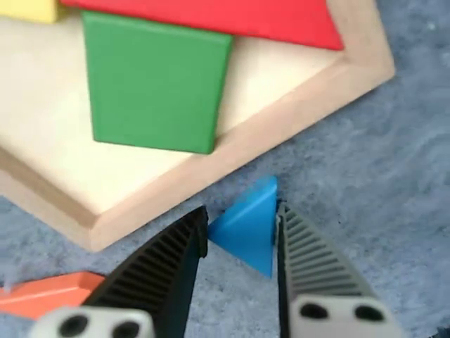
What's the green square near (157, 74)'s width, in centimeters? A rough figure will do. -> Looks like 4 cm.
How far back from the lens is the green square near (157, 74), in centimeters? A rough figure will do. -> Somewhere near 8 cm.
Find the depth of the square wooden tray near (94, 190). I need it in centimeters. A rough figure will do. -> Roughly 12 cm from the viewpoint.
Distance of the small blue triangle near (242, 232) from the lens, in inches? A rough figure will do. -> 5 in from the camera.
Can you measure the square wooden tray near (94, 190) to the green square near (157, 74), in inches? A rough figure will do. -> Looks like 2 in.
